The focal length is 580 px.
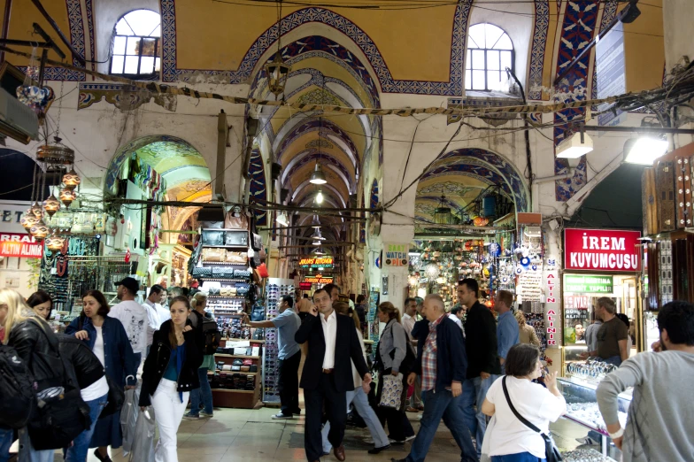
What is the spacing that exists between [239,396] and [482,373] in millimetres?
4014

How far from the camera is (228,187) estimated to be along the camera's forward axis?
1135cm

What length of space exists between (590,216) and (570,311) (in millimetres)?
1851

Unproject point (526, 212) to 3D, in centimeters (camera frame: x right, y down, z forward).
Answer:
(340, -34, 1107)

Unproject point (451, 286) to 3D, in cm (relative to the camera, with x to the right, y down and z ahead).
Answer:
(336, 177, 1866)

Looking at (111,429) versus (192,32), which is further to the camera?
(192,32)

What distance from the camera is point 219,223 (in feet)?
37.1

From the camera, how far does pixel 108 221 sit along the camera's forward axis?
1116 cm

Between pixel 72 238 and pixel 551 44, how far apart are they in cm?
997

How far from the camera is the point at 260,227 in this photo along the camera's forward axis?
15.2 meters

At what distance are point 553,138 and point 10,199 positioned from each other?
11204 mm

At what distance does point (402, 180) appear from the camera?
1142cm

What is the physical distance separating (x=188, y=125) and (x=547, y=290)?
7.56 metres

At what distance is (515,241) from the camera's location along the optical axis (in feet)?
38.7

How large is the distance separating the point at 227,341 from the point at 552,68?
324 inches

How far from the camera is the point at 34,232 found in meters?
8.97

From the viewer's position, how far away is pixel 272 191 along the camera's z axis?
56.9 ft

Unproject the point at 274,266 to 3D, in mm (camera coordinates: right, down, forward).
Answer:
(-2408, 1197, 19469)

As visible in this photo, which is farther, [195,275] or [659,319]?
[195,275]

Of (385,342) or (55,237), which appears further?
(55,237)

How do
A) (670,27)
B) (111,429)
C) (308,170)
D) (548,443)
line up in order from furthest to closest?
1. (308,170)
2. (670,27)
3. (111,429)
4. (548,443)

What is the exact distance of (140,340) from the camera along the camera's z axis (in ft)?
20.5

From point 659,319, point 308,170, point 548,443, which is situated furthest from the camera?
point 308,170
